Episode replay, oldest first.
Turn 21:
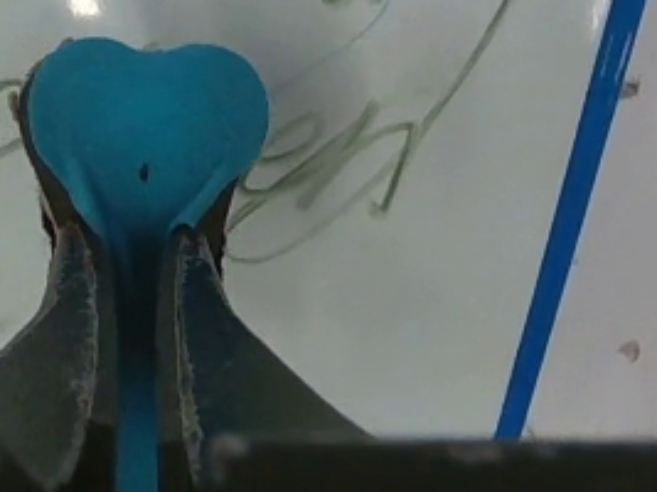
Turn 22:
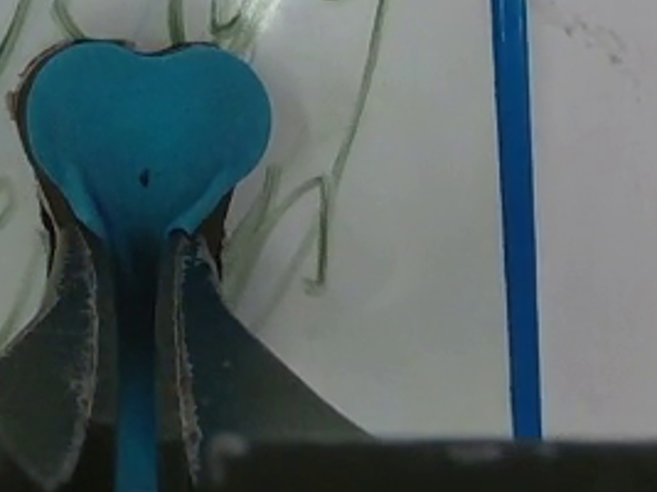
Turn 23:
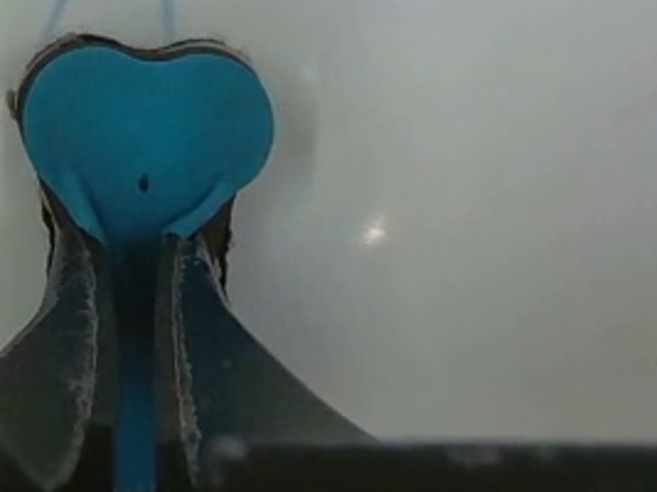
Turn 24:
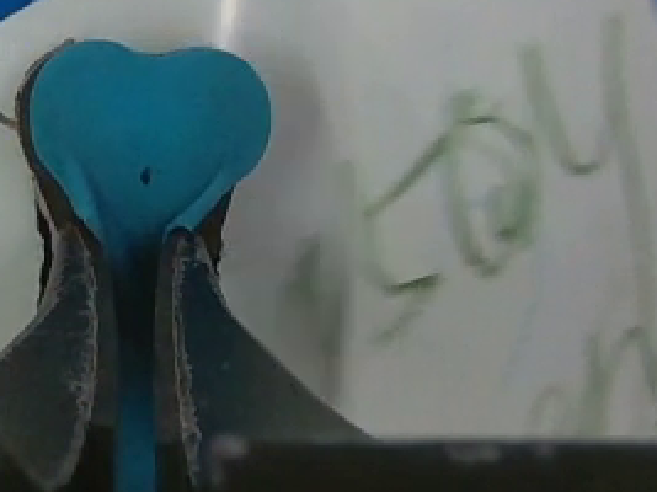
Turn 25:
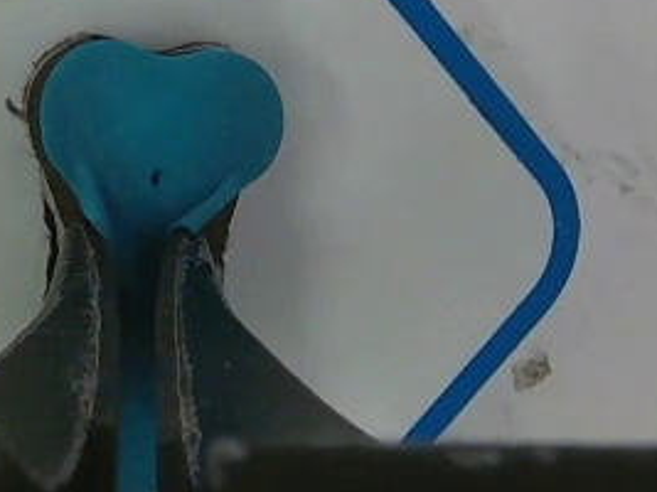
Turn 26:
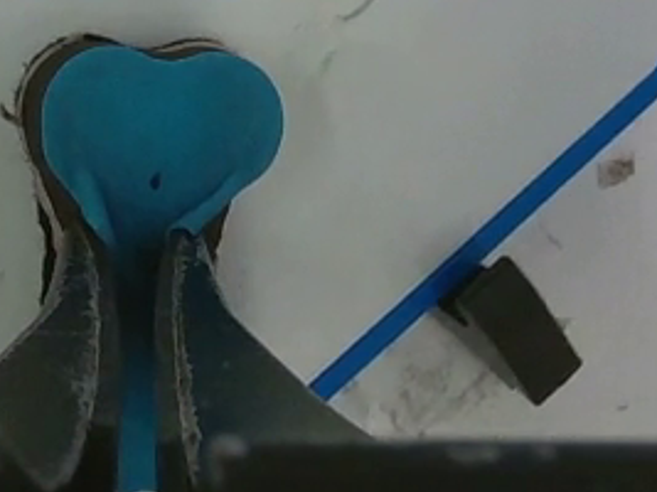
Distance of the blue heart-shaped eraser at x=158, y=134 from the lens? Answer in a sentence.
Along the camera's viewing axis, the blue heart-shaped eraser at x=158, y=134 is 14.1 cm out.
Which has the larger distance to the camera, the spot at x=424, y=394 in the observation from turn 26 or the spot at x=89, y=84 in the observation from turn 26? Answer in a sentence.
Comparing the spot at x=424, y=394 in the observation from turn 26 with the spot at x=89, y=84 in the observation from turn 26, the object at greater depth is the spot at x=424, y=394 in the observation from turn 26.
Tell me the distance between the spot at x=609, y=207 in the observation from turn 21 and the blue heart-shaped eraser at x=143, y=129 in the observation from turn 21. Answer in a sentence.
The direct distance between the spot at x=609, y=207 in the observation from turn 21 and the blue heart-shaped eraser at x=143, y=129 in the observation from turn 21 works out to 18.3 cm.
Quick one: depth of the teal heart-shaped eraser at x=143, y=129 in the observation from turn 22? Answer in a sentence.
The teal heart-shaped eraser at x=143, y=129 in the observation from turn 22 lies at roughly 13.9 cm from the camera.
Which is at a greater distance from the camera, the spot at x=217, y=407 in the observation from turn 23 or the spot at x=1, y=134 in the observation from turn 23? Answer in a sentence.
When the spot at x=217, y=407 in the observation from turn 23 and the spot at x=1, y=134 in the observation from turn 23 are compared by camera distance, the farther is the spot at x=1, y=134 in the observation from turn 23.
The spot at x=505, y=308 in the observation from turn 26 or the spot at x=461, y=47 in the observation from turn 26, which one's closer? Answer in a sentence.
Comparing how far the spot at x=461, y=47 in the observation from turn 26 and the spot at x=505, y=308 in the observation from turn 26 are from the camera, the nearer is the spot at x=505, y=308 in the observation from turn 26.
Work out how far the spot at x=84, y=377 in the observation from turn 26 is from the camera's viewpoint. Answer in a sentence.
The depth at the spot at x=84, y=377 in the observation from turn 26 is 8.9 cm.
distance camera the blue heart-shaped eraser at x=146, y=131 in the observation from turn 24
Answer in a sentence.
Seen from the camera, the blue heart-shaped eraser at x=146, y=131 in the observation from turn 24 lies at a depth of 13.9 cm.
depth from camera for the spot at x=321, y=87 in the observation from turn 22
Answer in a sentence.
The distance between the lens and the spot at x=321, y=87 in the observation from turn 22 is 26.5 cm.
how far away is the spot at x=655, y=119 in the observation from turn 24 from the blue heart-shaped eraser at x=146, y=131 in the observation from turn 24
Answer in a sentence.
The distance from the blue heart-shaped eraser at x=146, y=131 in the observation from turn 24 to the spot at x=655, y=119 in the observation from turn 24 is 19.7 cm.
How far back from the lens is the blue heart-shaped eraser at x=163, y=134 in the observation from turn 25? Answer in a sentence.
The photo places the blue heart-shaped eraser at x=163, y=134 in the observation from turn 25 at a depth of 13.8 cm.
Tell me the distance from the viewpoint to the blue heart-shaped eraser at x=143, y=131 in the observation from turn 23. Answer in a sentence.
The photo places the blue heart-shaped eraser at x=143, y=131 in the observation from turn 23 at a depth of 13.4 cm.
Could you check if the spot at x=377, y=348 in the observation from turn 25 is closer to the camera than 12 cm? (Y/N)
N.
